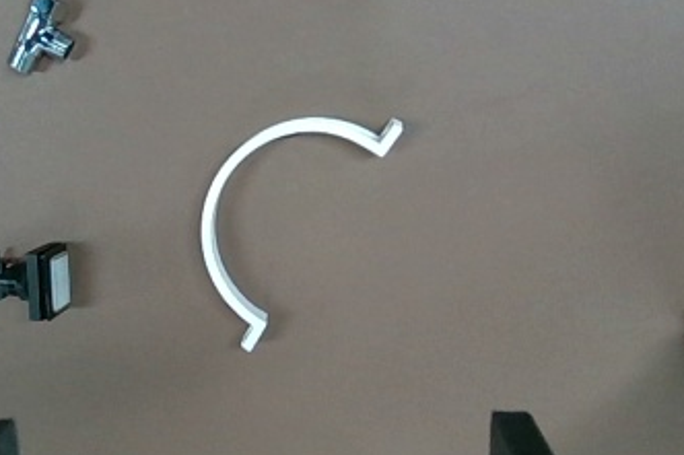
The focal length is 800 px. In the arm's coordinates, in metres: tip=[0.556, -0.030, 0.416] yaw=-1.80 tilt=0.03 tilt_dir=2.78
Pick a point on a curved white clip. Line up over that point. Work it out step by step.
Curved white clip: at (305, 126)
Going straight down, the gripper lands at: (297, 150)
Offset right in the picture ≈ 0.006 m
Offset up in the picture ≈ 0.018 m
Picture right, in the arm's axes = (cos(yaw), sin(yaw)) = (cos(-1.80), sin(-1.80)) = (-0.227, -0.974)
Picture up, in the arm's axes = (-sin(yaw), cos(yaw)) = (0.974, -0.227)
Move = offset right × picture right + offset up × picture up = 0.006 × (-0.227, -0.974) + 0.018 × (0.974, -0.227) = (0.016, -0.010) m
Goal = tip + move = (0.556, -0.030) + (0.016, -0.010) = (0.572, -0.040) m
Length of the move = √(0.016² + (-0.010)²) = 0.019 m
Lined up before moving (within 0.02 m)? 0.019 < 0.02, so yes
